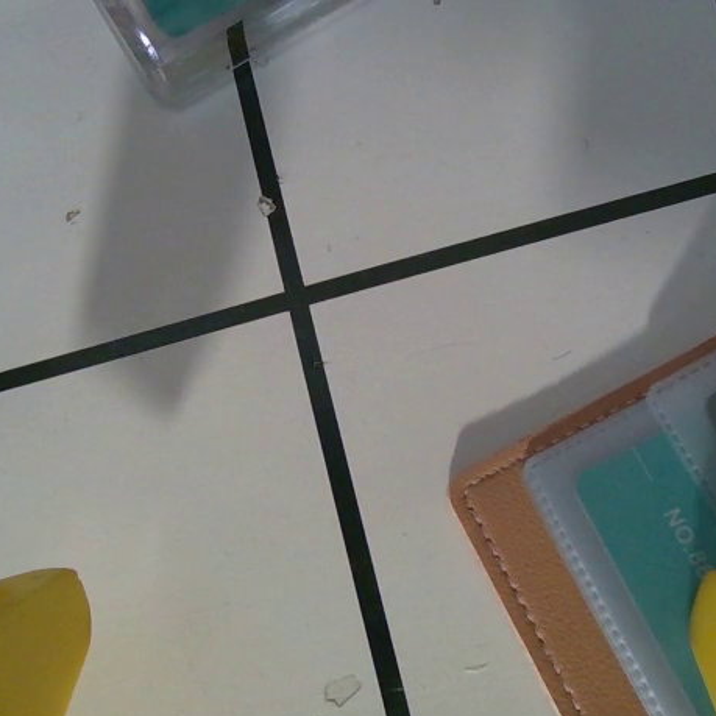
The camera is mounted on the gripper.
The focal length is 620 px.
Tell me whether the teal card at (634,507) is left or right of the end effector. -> right
